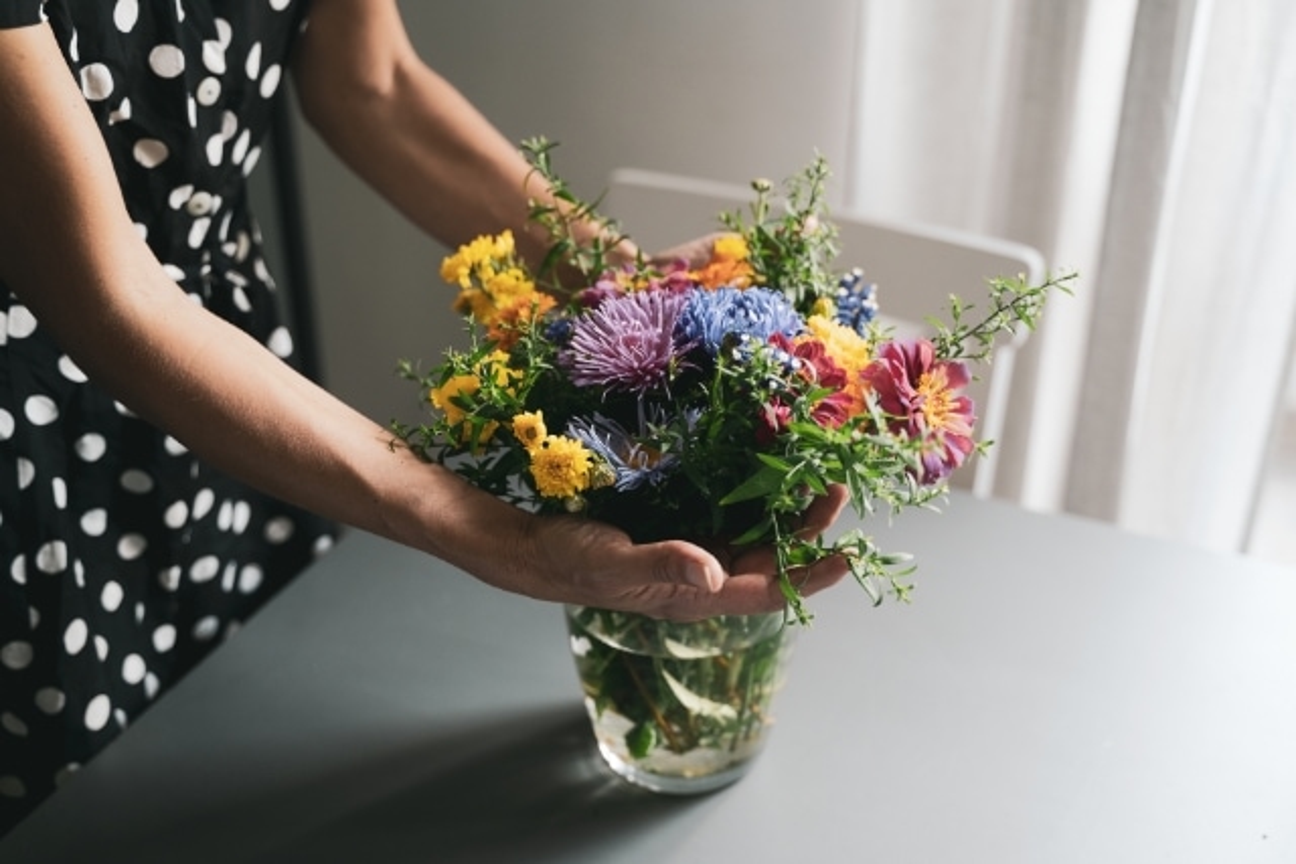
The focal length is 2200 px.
Could you tell me how long the pink dahlia at column 924, row 403 is in the real world in millimeters?
71 millimeters
Do you think the flower arrangement at column 707, row 383 or the chair backrest at column 865, row 245 is closer to the camera?
the flower arrangement
will need to grip the glass vase at column 679, row 693, how wide is it
Use millimeters.
110 millimeters
Depth reading at the glass vase at column 679, row 693 in millimeters?
1233 millimeters
